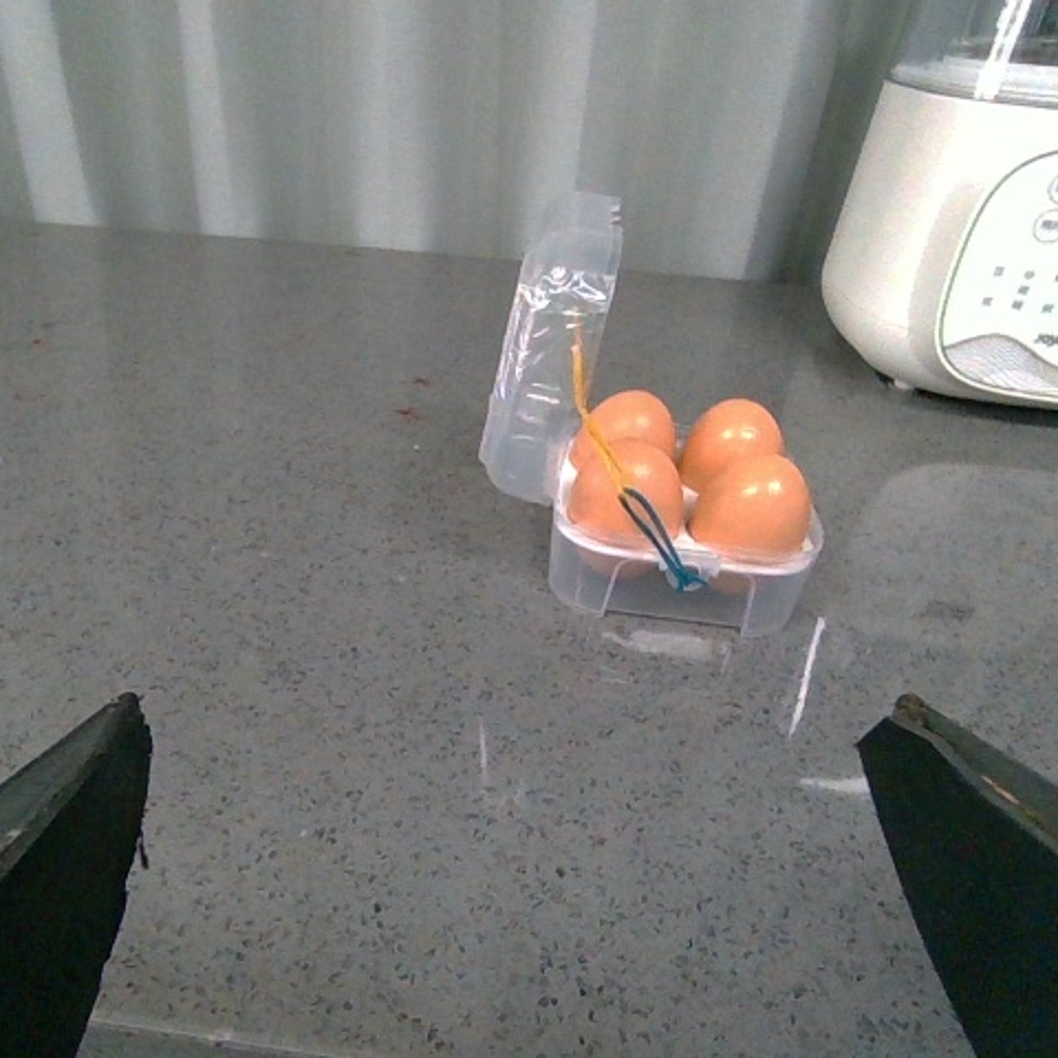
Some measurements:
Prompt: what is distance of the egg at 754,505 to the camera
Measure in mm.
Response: 312mm.

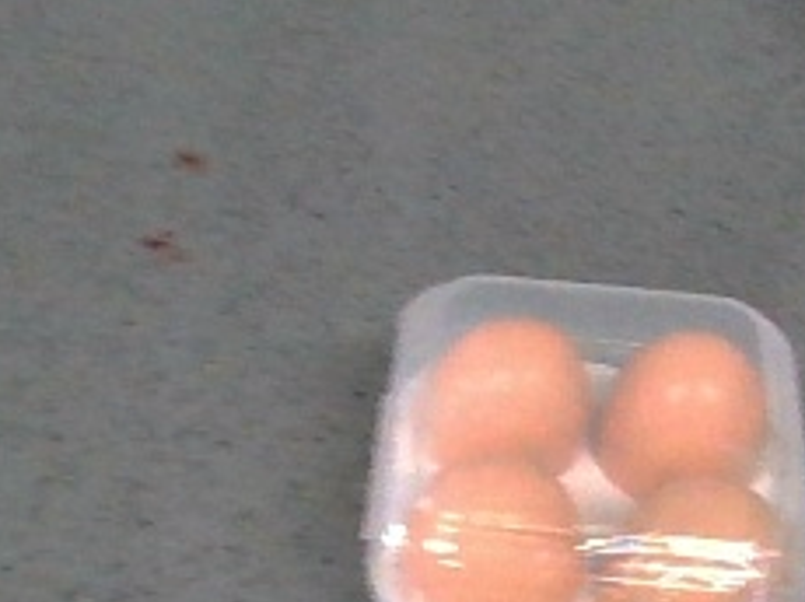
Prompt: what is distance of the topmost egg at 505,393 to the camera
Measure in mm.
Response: 323mm.

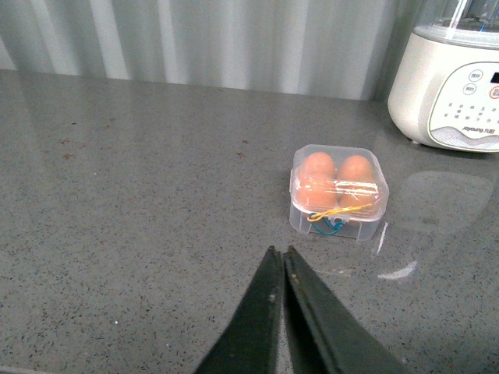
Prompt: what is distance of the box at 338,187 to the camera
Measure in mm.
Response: 319mm.

